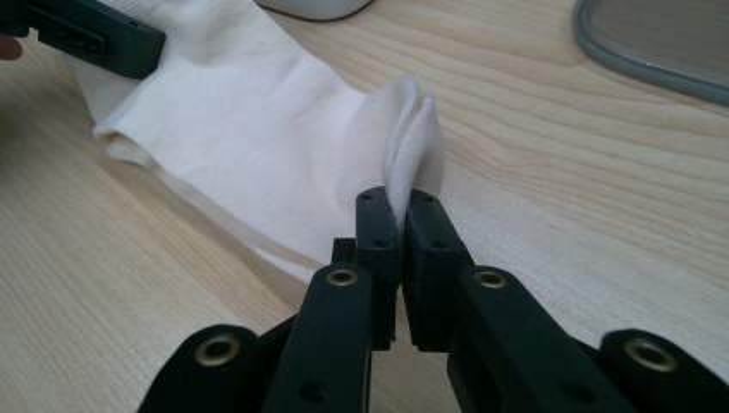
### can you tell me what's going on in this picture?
a black gripper is pinching one end of a pale piece of fabric that looks like a sock on a light wooden table, with another dark gripper-like part at the upper left.

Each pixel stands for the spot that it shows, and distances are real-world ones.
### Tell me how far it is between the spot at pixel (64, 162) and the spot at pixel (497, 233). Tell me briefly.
Somewhere around 20 cm.

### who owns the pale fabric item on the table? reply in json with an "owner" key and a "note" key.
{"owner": null, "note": "can't tell who owns it from the photo"}

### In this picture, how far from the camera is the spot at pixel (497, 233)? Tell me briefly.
Roughly 13 cm from the viewpoint.

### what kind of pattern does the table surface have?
light wood grain

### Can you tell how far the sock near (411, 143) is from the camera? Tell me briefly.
About 11 cm from the camera.

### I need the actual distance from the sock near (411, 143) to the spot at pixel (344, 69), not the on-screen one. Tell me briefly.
9 cm

